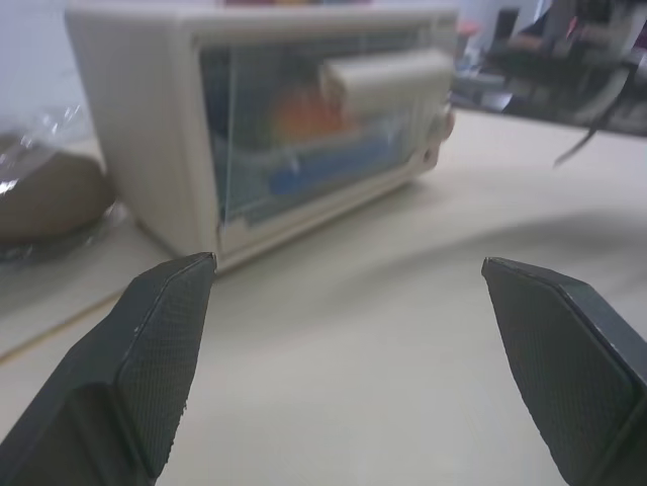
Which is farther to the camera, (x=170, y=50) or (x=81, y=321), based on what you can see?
(x=81, y=321)

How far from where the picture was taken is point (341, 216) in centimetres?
40.9

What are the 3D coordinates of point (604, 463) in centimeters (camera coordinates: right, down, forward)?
(4.3, 3.4, 6.1)

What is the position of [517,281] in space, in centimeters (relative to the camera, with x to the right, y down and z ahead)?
(4.2, 0.8, 8.5)

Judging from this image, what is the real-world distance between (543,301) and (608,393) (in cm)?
2.1

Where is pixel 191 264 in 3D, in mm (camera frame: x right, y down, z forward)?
(-29, 4, 86)

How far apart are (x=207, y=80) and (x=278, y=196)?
0.105m

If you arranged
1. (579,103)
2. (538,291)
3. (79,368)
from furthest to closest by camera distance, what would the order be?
1. (579,103)
2. (538,291)
3. (79,368)

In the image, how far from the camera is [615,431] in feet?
0.194

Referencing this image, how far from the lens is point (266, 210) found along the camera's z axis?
0.301 meters

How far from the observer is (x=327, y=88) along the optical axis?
0.281 metres

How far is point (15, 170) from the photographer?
0.901 feet

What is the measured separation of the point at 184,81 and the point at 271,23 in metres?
0.060

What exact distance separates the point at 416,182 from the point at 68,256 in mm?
369

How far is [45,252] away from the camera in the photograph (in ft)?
1.078

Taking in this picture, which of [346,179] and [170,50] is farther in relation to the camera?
[346,179]

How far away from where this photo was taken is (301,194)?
32.2cm

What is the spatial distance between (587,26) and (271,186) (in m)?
0.231

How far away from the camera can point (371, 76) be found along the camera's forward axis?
279mm

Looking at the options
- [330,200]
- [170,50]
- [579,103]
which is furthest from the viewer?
[330,200]

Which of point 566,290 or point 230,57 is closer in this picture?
point 566,290

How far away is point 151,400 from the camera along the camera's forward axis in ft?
0.213

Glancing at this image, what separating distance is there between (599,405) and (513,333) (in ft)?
0.086
